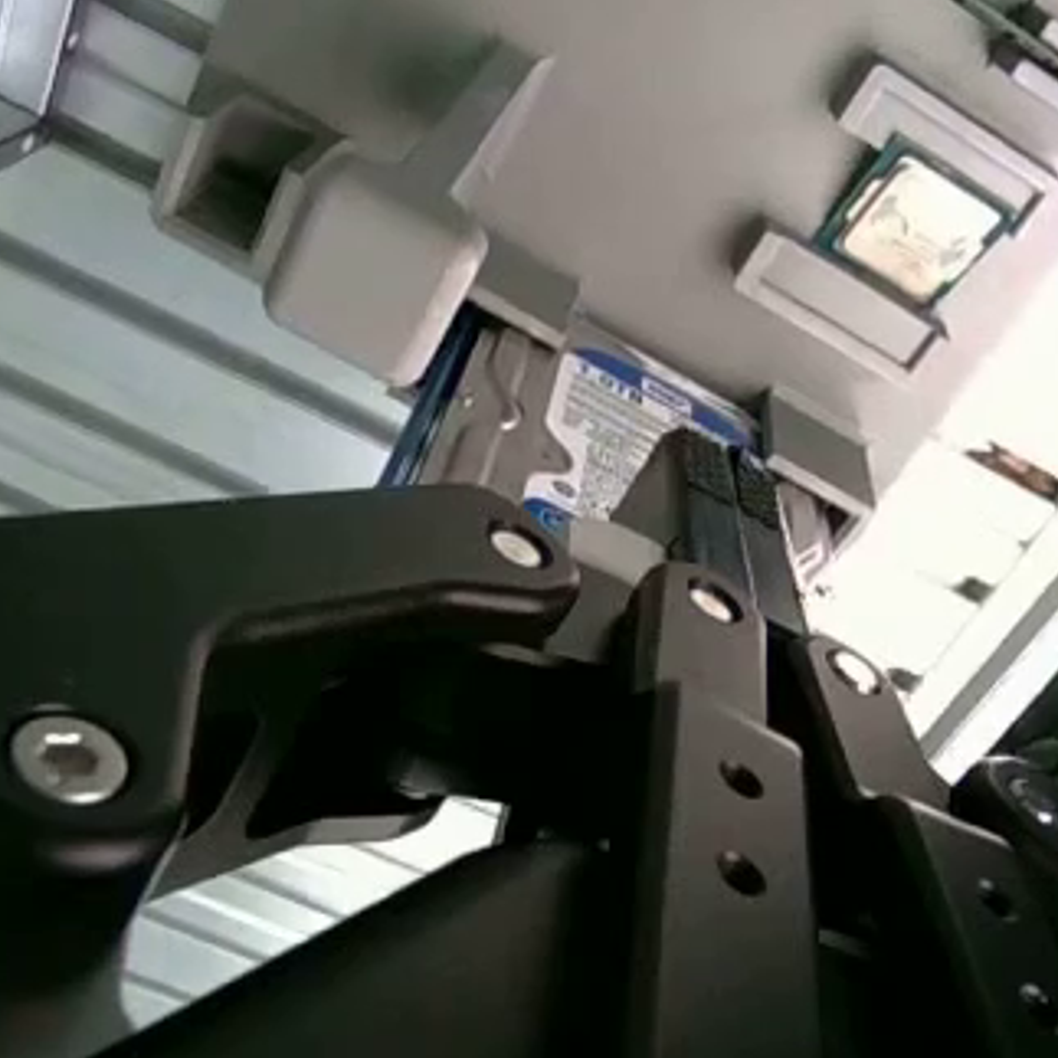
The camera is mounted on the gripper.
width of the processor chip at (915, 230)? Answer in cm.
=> 3.6 cm
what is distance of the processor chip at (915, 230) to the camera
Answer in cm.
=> 33.0 cm
